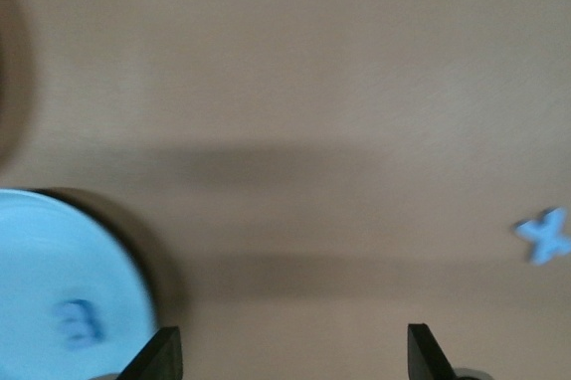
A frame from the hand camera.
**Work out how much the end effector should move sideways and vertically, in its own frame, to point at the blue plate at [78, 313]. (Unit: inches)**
Left: 6.5 in, down: 1.7 in

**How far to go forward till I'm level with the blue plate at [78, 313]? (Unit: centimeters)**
11.1 cm

